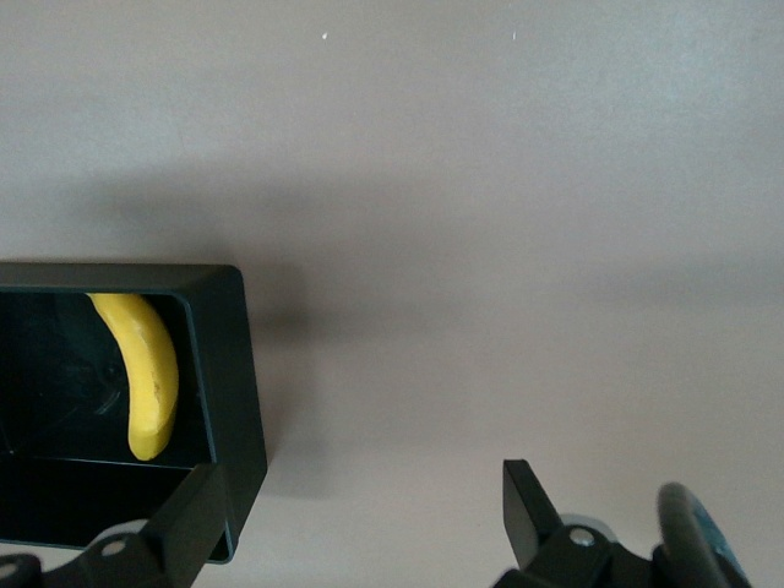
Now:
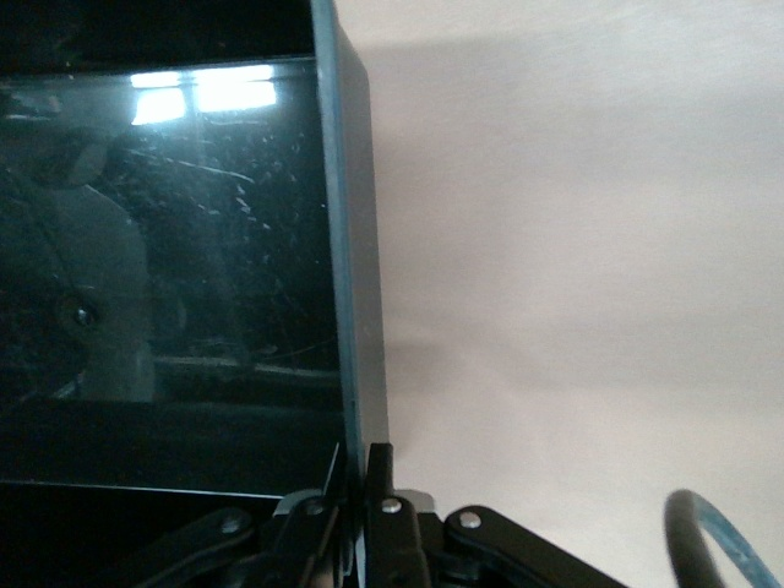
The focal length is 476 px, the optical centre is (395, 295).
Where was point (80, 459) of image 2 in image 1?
[115, 447]
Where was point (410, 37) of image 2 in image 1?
[257, 244]
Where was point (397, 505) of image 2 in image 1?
on the gripper
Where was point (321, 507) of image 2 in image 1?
on the gripper
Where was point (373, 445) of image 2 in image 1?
on the gripper
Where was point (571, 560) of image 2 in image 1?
on the gripper
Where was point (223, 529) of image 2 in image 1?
on the gripper
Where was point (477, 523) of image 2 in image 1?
on the gripper
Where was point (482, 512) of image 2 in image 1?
on the gripper
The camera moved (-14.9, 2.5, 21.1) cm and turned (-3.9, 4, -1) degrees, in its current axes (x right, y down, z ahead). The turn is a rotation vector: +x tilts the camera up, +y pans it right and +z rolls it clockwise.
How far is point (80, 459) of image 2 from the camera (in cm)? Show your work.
In image 1: (115, 447)
Lens distortion: small
Without the rotation = (115, 447) rotated by (3.9, -4, 1) degrees = (72, 413)
Parallax in y = 413 - 459 = -46 px
Pixels from centre = 413 - 295 = 118 px
Depth = (focal length * move down - pixels from centre * move ahead) / parallax = (476 * 2.5 - 118 * 21.1) / (-46) = (1190 - 2489.8) / (-46) = -1299.8 / (-46) = 28.3 cm
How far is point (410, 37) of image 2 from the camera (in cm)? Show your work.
In image 1: (257, 244)
Lens distortion: small
Without the rotation = (257, 244) rotated by (3.9, -4, 1) degrees = (220, 207)
Parallax in x = 220 - 410 = -190 px
Pixels from centre = 220 - 395 = -175 px
Depth = (focal length * move right - pixels from centre * move ahead) / parallax = (476 * (-14.9) - (-175) * 21.1) / (-190) = (-7092.4 - (-3692.5)) / (-190) = -3399.9 / (-190) = 17.9 cm
